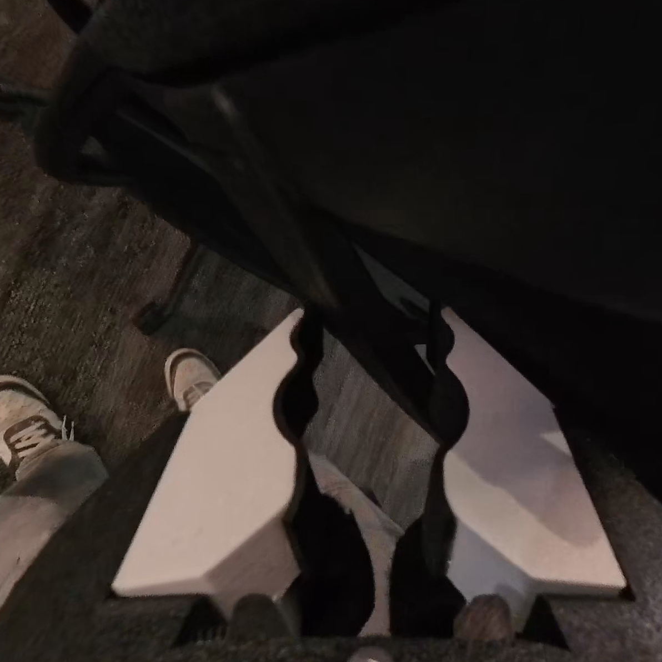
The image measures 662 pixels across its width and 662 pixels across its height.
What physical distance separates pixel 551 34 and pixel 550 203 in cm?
1.8

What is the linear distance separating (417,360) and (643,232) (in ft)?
0.327

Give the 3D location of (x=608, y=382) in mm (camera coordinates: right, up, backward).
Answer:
(69, -13, -103)

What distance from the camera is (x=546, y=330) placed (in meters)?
0.110

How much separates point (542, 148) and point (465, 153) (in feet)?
0.038

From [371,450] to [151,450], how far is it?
1.285 meters

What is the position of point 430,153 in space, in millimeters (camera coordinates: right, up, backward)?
(15, 25, -65)

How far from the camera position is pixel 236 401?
0.098 metres

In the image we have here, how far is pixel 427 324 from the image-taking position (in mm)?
136

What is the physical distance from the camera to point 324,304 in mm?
129

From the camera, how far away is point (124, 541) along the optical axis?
0.228 feet

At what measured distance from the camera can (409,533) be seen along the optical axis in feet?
1.067

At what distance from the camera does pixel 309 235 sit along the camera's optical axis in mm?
120

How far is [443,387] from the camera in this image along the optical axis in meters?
0.108

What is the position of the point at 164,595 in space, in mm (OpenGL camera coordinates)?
(-22, -37, -62)

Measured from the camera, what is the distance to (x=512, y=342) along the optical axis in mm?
126

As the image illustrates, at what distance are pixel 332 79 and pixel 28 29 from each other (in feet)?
3.231
